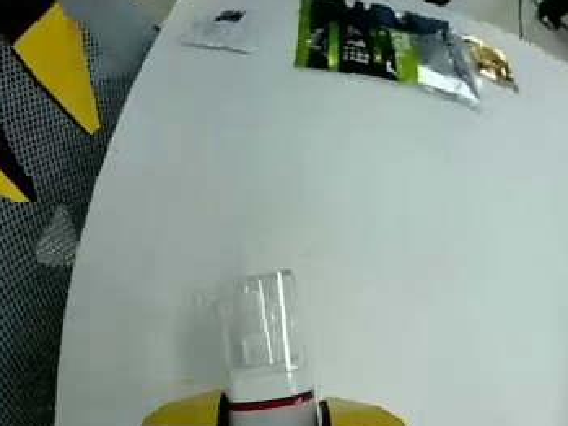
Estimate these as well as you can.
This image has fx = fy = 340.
Depth of the small sachet at (x=218, y=26) from the viewer?
A. 25.0 cm
B. 13.3 cm
A.

Depth of the green packet at (x=383, y=39) from the viewer?
A. 25.9 cm
B. 13.9 cm
A.

Depth of the white table at (x=435, y=238) from the viewer?
A. 18.5 cm
B. 13.0 cm
A.

Depth of point (x=428, y=72) from the viewer?
A. 34.6 cm
B. 24.6 cm
C. 68.4 cm
D. 48.7 cm
B.

